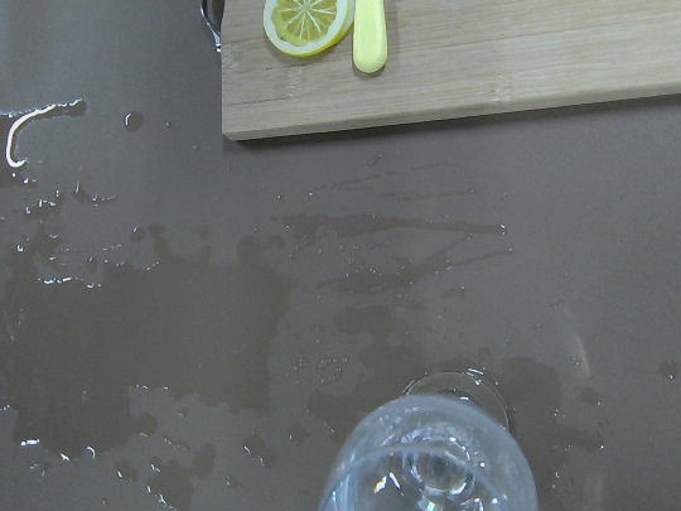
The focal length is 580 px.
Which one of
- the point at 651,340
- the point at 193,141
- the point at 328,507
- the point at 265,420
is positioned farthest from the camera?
the point at 193,141

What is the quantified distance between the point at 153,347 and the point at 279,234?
12.2 centimetres

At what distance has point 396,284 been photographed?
377 mm

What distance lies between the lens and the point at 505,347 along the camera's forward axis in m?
0.356

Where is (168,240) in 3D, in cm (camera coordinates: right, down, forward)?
(-12.4, -1.1, 42.0)

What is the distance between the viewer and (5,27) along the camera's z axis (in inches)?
18.72

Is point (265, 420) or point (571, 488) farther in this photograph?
point (265, 420)

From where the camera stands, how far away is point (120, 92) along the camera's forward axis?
44.2 cm

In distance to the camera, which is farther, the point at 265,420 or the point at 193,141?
the point at 193,141

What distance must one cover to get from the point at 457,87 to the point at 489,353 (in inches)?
6.55

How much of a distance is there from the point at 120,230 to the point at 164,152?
0.066 meters

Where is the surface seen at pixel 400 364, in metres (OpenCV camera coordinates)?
(0.038, 0.069, 0.371)

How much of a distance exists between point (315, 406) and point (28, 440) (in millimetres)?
224

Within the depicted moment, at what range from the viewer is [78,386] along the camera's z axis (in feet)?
1.399

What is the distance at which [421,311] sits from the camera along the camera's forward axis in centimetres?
37.1

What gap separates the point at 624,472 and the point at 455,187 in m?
0.195

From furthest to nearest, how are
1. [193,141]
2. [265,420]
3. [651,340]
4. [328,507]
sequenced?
[193,141] > [265,420] > [651,340] > [328,507]

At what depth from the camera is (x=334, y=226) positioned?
39.1cm

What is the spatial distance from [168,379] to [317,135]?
19.9cm

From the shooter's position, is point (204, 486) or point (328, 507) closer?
point (328, 507)

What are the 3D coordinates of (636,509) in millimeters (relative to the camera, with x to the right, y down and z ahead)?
(168, 144, 330)

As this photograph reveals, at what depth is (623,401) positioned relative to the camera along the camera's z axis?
13.28 inches

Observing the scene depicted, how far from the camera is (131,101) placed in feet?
1.440
